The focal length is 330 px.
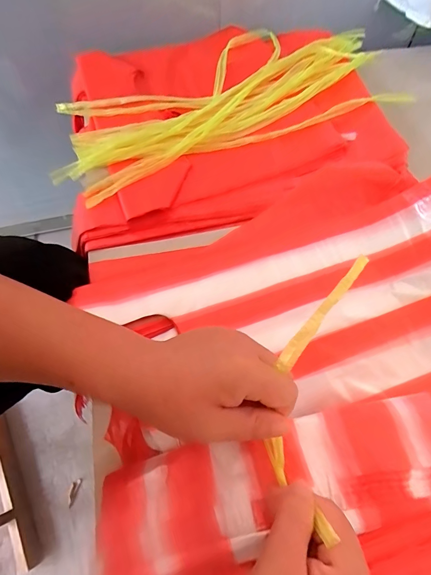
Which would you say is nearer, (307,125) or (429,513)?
(429,513)

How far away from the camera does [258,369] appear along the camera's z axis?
0.229m

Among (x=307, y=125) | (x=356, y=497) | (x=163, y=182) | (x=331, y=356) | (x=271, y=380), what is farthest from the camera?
(x=307, y=125)

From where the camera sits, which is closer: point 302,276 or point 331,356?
point 331,356

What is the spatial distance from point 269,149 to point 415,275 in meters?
0.272

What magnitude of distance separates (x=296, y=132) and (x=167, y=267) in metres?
0.303

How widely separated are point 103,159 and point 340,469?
45.6 centimetres

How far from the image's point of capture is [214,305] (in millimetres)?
353

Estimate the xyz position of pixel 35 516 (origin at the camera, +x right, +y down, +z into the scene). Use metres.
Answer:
(-0.362, 0.459, 0.653)

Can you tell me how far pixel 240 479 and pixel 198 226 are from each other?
30.3 centimetres

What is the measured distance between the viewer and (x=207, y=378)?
0.719ft

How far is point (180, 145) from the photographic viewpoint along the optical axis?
1.545 ft

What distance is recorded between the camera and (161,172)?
46.0cm

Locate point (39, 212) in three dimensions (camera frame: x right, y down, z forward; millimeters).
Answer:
(-517, -219, 957)

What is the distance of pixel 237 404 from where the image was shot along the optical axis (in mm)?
226

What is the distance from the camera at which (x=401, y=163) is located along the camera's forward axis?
461mm

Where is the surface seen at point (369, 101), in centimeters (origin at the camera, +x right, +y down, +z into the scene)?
(23.9, -28.7, 50.4)

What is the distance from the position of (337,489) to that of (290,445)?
0.045 m

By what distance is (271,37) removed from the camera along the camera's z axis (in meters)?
0.593

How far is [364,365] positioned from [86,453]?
0.634 m

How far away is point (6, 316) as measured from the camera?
239 mm

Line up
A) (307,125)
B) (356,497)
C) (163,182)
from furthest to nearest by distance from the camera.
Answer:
1. (307,125)
2. (163,182)
3. (356,497)
